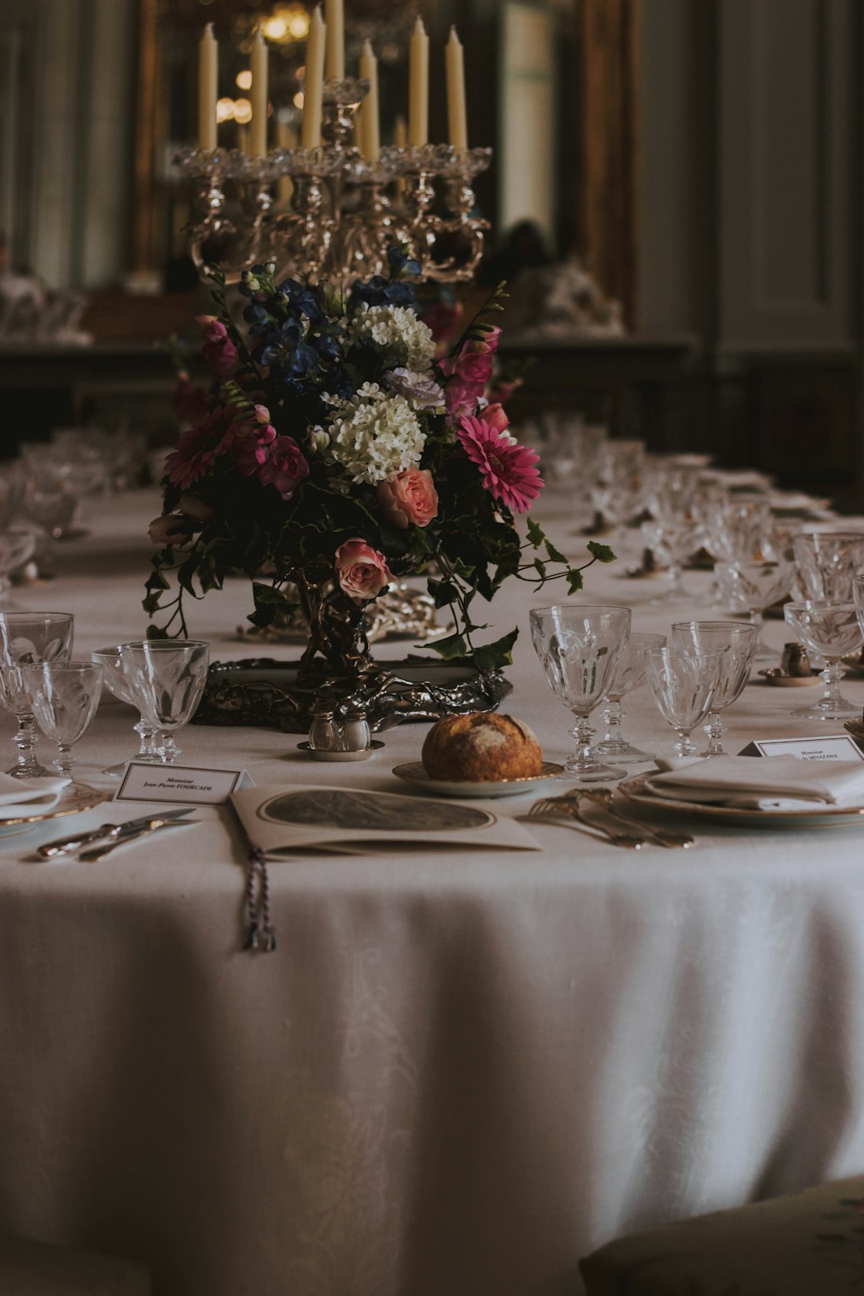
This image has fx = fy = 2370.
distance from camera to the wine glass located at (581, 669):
7 ft
